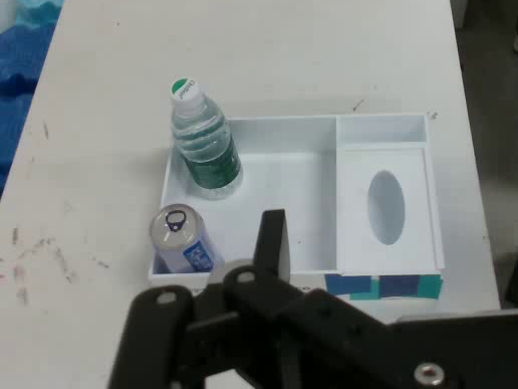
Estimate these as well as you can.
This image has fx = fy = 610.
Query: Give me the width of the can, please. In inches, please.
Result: ~2.0in
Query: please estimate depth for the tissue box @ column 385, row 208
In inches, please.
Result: ~25.4in
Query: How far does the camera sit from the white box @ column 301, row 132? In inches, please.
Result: ~28.6in
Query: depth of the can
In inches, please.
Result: ~22.4in
